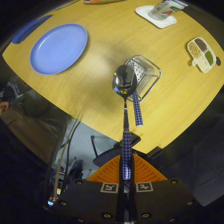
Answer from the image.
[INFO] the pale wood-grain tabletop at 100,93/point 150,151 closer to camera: pale wood-grain tabletop at 100,93
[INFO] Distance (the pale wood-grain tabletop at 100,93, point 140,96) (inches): 5
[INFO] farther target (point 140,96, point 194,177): point 194,177
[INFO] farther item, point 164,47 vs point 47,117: point 47,117
